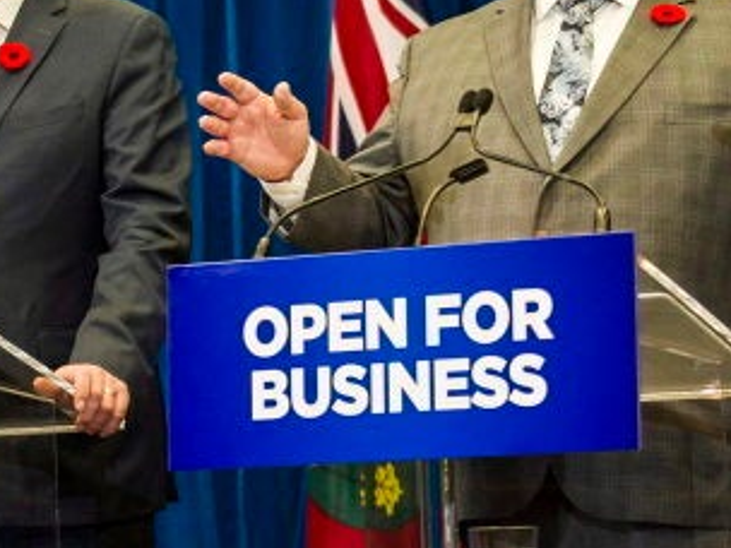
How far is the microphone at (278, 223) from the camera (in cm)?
267.6
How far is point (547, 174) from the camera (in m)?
2.68
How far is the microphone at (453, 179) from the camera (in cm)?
252.9
